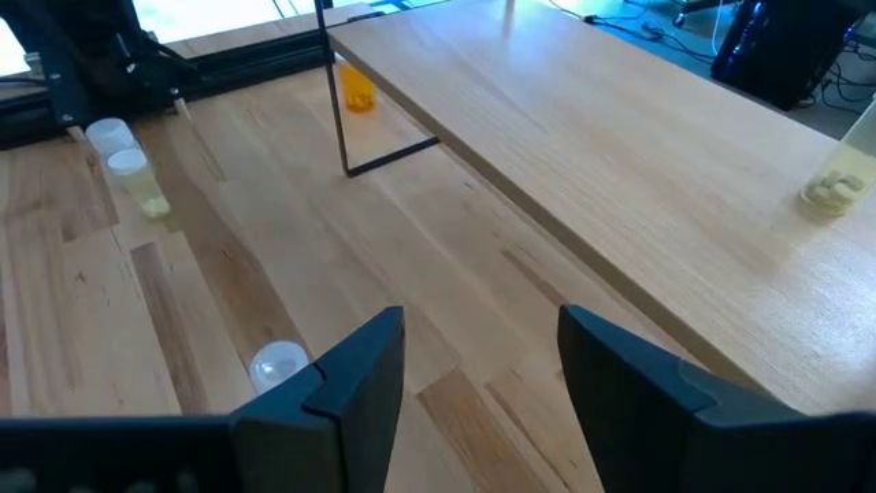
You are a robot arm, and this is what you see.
To bring the pale yellow bottle @ (838, 186) to the middle of the view, should the image content be dragged left or right?
=> left
Answer false or true: the pale yellow bottle @ (838, 186) is to the left of the white round cap @ (281, 358).
=> false
Would a gripper entering from the right border of the photo reach the white round cap @ (281, 358) sooner than one entering from the left border?
=> no
